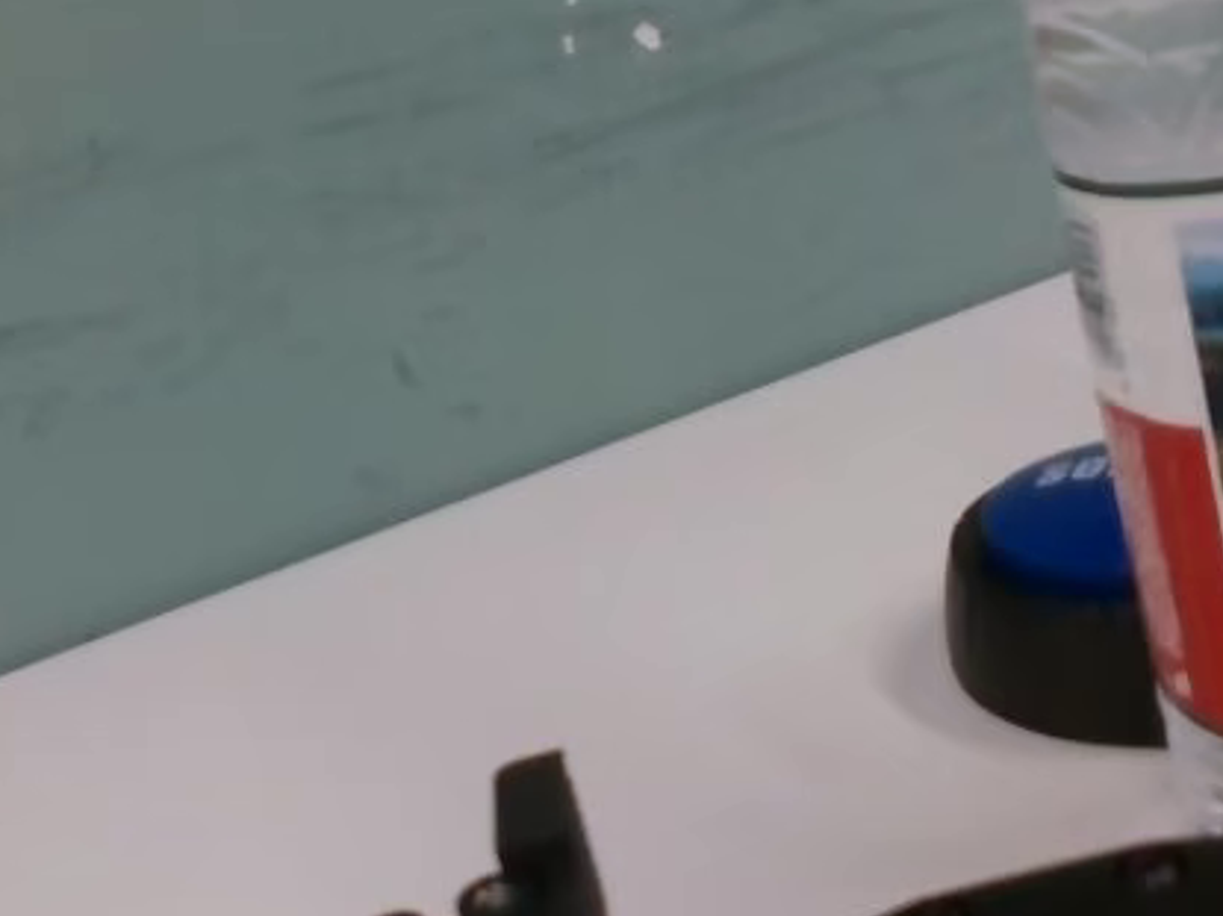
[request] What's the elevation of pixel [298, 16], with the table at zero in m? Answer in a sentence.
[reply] It's 0.159 m up.
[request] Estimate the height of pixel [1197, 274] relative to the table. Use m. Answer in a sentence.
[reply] It's 0.115 m up.
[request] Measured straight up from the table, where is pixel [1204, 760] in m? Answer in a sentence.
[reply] Its height is 0.030 m.
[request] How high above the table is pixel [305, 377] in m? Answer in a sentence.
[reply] Its height is 0.055 m.
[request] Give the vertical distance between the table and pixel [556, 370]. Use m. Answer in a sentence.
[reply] It's 0.029 m up.
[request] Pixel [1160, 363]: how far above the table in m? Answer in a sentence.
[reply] It's 0.101 m up.
